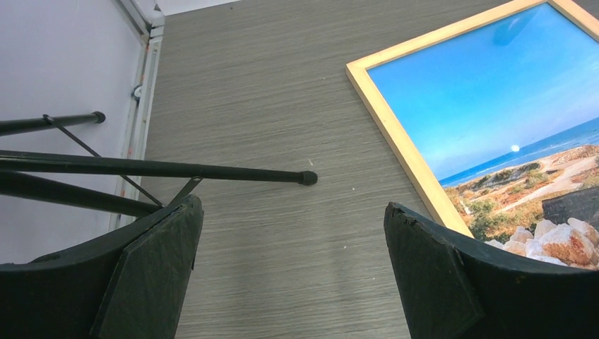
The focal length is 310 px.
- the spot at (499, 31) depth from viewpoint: 18 in
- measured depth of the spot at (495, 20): 18 in
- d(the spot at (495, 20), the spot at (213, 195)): 19 in
